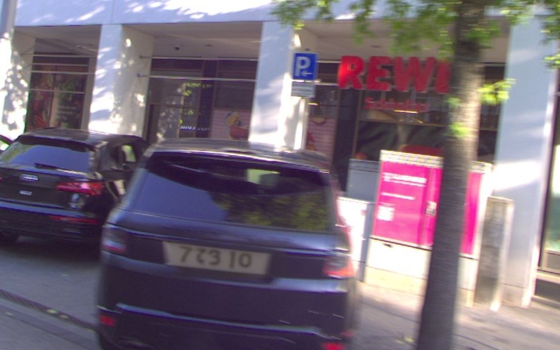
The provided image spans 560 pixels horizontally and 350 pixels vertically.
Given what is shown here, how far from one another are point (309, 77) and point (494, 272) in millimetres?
3767

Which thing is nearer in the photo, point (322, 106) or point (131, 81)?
point (131, 81)

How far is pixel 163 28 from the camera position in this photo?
11279 millimetres

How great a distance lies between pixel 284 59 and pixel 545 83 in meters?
3.94

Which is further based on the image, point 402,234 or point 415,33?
point 402,234

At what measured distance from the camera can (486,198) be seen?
752cm

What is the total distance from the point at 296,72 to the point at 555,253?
6.05m

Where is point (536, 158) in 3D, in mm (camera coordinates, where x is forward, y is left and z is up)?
(7794, -3399, 214)

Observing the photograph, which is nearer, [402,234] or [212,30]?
[402,234]

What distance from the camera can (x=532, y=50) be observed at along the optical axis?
7850 mm

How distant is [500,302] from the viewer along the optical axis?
7.68 metres

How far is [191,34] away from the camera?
1145 cm

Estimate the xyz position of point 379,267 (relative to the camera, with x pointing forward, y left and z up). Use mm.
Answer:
(7986, -1365, -1217)

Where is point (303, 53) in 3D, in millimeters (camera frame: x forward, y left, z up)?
(9811, -397, 2038)

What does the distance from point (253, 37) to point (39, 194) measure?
5763 mm

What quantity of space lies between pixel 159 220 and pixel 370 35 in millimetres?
3030

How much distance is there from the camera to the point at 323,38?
10.5 m

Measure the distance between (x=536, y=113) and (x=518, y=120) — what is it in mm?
232

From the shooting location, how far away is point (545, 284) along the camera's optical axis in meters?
9.94

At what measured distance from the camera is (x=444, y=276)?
4.90 m

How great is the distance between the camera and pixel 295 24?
5523 mm

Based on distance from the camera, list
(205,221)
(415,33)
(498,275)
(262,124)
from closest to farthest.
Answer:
(205,221) < (415,33) < (498,275) < (262,124)

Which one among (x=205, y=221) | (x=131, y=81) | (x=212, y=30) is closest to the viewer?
(x=205, y=221)
